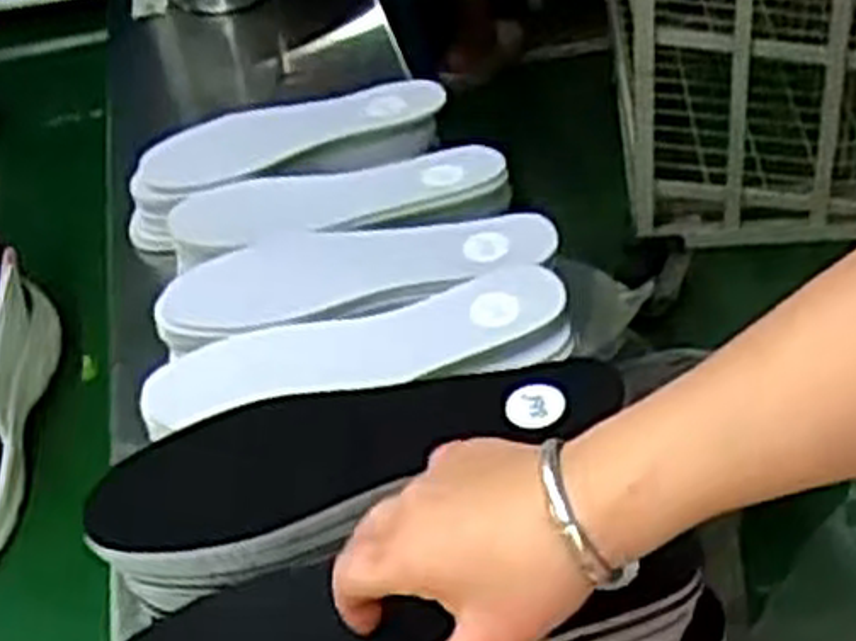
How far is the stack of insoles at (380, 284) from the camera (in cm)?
70.4
